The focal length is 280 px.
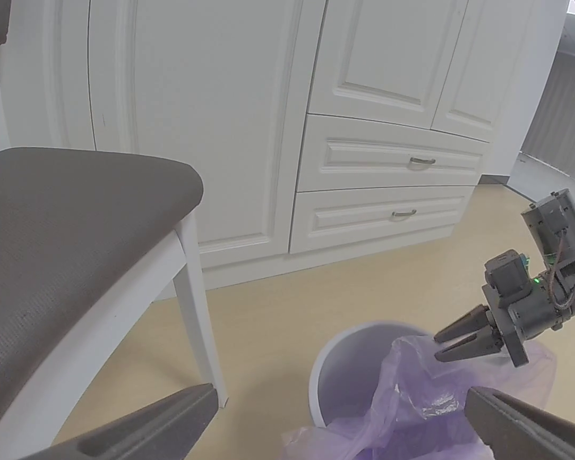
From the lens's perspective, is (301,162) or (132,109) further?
(301,162)

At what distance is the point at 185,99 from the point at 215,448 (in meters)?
0.602

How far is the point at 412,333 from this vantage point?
352mm

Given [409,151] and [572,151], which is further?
[572,151]

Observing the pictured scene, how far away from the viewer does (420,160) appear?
0.730m

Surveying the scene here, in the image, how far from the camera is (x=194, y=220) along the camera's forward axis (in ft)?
0.914

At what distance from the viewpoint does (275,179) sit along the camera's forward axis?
0.617m

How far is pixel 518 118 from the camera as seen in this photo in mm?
1671

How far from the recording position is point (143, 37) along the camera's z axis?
1.242 feet

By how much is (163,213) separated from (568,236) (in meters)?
0.347

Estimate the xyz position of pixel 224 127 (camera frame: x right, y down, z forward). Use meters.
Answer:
(-0.122, -0.193, 0.515)

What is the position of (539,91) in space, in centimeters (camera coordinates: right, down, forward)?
(204.5, -125.8, 159.4)

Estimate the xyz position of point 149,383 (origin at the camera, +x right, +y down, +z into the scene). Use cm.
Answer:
(-28.9, 29.7, 48.9)

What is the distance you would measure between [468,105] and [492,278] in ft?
2.459

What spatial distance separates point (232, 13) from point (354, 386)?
0.631m

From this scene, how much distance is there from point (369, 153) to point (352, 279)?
37.0 centimetres

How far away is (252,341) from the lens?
1.956 feet

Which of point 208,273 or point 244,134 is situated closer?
point 244,134

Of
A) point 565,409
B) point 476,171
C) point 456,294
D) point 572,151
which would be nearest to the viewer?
point 565,409

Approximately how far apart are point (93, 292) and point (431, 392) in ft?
1.119

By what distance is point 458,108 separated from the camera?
0.700 metres

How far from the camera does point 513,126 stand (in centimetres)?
169.1

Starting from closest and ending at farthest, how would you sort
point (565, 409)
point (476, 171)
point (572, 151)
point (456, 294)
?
point (565, 409)
point (456, 294)
point (476, 171)
point (572, 151)
